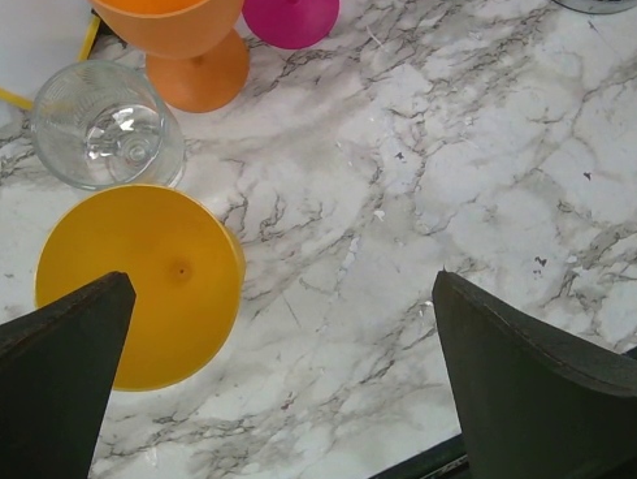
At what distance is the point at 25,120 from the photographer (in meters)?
0.357

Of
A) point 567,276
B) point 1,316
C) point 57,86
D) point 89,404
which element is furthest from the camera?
point 567,276

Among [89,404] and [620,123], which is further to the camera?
[620,123]

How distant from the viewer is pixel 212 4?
0.715 feet

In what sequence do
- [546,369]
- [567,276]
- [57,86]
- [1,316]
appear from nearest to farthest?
[546,369]
[57,86]
[1,316]
[567,276]

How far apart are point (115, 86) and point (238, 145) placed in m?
0.118

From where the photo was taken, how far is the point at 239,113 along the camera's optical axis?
1.230 ft

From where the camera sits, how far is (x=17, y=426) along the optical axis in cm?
9.0

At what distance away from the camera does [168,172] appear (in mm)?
304

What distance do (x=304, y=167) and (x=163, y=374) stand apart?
0.207 metres

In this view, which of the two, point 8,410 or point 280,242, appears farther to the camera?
point 280,242

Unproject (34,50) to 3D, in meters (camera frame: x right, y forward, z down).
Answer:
(-0.181, 0.312, -0.120)

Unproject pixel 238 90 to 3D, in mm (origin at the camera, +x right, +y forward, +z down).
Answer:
(-60, 373, -111)

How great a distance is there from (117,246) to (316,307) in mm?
177

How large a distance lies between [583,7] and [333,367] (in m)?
0.346

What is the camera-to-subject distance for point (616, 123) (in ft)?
1.345

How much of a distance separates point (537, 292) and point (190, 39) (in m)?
0.313

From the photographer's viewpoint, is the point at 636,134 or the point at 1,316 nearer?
the point at 1,316

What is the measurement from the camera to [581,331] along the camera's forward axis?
1.326 feet

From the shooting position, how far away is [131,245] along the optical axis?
0.243m

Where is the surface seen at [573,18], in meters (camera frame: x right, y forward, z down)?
(0.207, 0.407, -0.178)

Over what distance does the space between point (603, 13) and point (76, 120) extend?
0.407 metres

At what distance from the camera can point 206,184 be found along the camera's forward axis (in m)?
0.372
